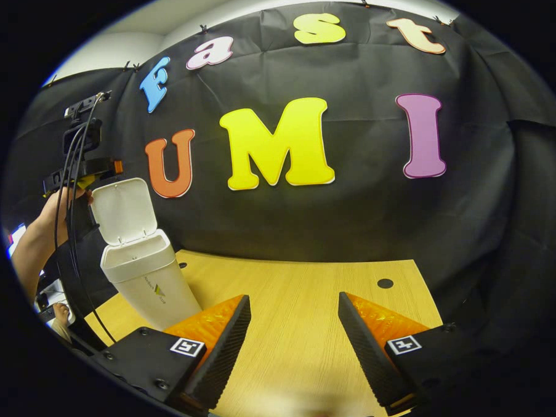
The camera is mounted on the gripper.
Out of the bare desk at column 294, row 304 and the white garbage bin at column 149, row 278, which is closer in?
The white garbage bin.
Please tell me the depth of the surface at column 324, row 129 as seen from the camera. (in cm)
It's roughly 51.9 cm from the lens.
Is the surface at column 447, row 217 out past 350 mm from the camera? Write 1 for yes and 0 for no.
1
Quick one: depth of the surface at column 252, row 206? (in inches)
It's 26.5 in away.
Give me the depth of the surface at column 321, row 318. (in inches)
17.4 in or so.
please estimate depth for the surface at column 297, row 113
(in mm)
Depth: 527 mm.
